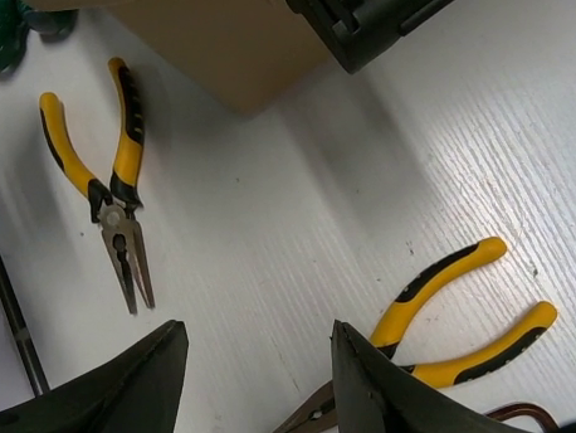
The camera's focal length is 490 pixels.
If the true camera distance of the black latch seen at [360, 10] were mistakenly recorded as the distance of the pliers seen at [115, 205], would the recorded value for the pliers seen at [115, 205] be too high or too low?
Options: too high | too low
too low
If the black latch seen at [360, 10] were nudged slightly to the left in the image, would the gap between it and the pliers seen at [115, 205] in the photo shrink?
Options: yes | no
yes
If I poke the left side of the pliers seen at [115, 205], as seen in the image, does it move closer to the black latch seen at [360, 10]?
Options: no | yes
yes
